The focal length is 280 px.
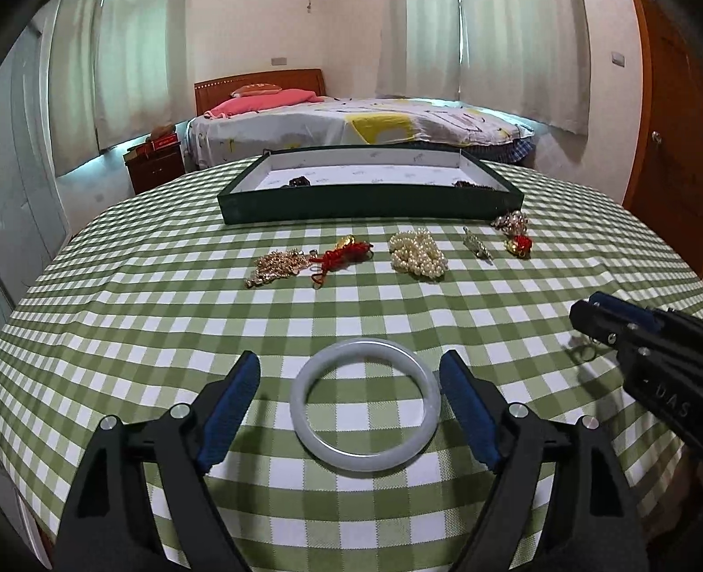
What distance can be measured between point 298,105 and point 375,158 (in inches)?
74.43

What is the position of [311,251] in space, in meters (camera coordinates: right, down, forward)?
(-0.033, -0.029, 0.224)

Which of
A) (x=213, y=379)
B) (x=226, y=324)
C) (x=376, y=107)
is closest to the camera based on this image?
(x=213, y=379)

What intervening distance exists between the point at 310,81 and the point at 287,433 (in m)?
3.16

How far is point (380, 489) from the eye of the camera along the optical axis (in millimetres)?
89

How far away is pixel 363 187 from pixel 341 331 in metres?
0.15

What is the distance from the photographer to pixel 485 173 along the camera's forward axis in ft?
1.08

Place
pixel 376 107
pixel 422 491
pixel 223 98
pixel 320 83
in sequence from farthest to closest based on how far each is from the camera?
pixel 320 83
pixel 223 98
pixel 376 107
pixel 422 491

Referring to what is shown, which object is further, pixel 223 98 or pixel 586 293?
pixel 223 98

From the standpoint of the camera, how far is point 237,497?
84mm

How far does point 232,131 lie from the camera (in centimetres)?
106.4

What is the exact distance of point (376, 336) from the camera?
0.508 ft

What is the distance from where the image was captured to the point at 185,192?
1.296ft

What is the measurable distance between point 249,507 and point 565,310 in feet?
0.76

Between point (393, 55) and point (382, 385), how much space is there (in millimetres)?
2397

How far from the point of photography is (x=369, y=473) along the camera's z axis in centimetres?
9.5

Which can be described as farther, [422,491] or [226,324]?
[226,324]

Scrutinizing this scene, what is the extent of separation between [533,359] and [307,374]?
129mm

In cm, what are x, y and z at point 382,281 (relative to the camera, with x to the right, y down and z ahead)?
(2.2, -0.3, 19.3)

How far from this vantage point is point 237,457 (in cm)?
9.9

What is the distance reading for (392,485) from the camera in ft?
0.30

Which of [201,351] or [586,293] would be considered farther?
[586,293]

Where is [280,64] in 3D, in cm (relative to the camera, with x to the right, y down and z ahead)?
(-71.3, -223.1, 204.7)
